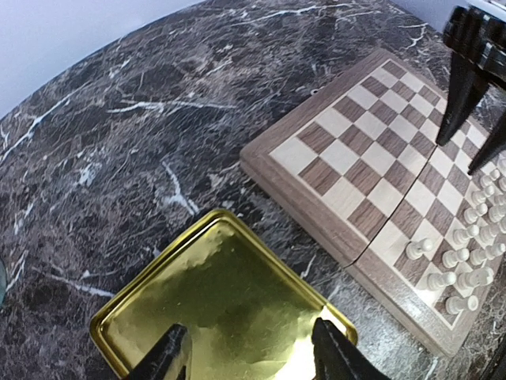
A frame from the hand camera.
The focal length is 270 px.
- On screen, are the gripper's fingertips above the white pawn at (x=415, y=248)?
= No.
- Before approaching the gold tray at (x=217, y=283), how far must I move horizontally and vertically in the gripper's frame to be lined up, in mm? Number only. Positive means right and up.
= (-28, -76)
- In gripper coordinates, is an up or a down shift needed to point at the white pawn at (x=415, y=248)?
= down
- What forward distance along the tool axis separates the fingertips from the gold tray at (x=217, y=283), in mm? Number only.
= 109
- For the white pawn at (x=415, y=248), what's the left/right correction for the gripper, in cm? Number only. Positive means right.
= 15
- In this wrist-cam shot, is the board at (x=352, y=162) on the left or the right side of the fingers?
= right
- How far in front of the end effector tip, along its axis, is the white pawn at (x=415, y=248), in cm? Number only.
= 10
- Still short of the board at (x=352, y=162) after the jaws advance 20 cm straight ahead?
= No.
